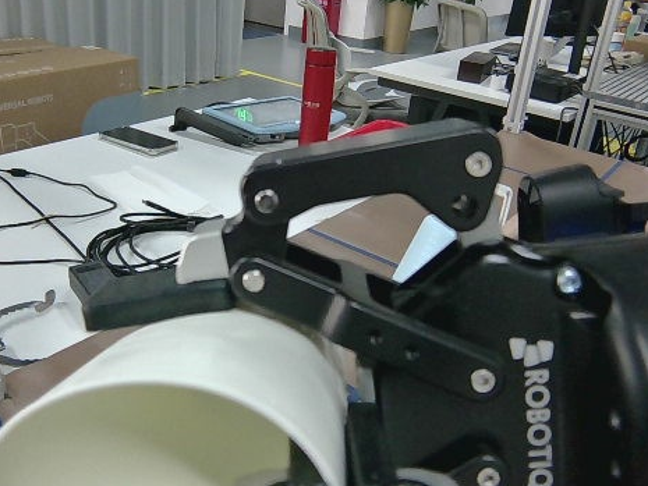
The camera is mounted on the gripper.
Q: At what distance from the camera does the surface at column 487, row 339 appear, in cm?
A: Around 16.0 centimetres.
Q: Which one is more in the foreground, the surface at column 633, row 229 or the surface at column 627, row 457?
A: The surface at column 627, row 457.
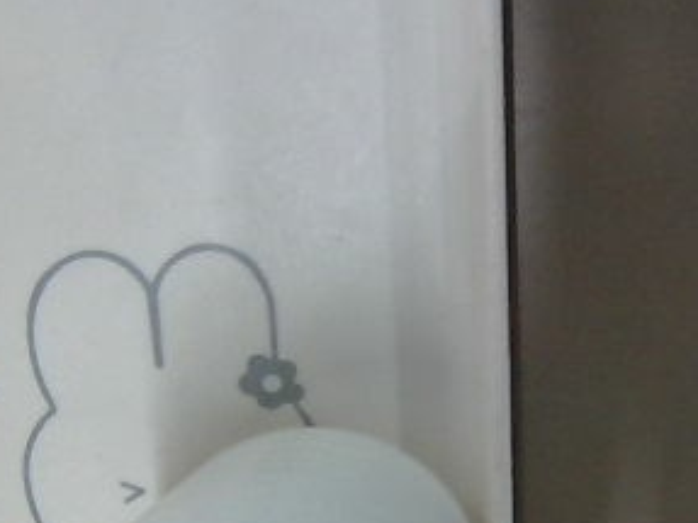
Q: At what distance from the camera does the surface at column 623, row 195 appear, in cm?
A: Around 18.3 centimetres.
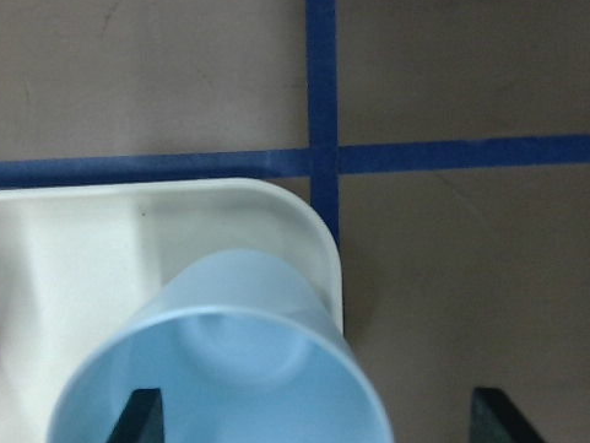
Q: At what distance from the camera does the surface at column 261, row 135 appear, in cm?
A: Around 19.4 centimetres.
